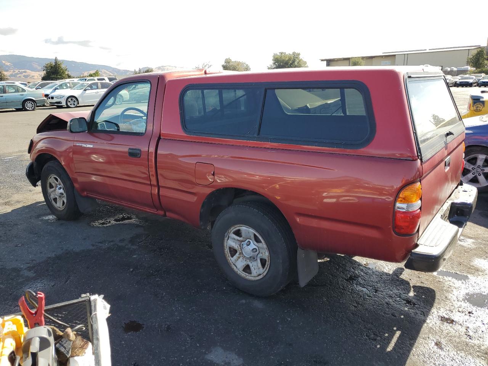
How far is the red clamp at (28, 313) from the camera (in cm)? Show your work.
Edge pixels: (36, 292), (36, 326)
Real span: about 17.0 cm
Span in pixels = 326 - 292 = 34 px
Focal length: about 400 px
Distance from the camera = focal length * real span / span in pixels = 400 * 17.0 / 34 = 200.0 cm
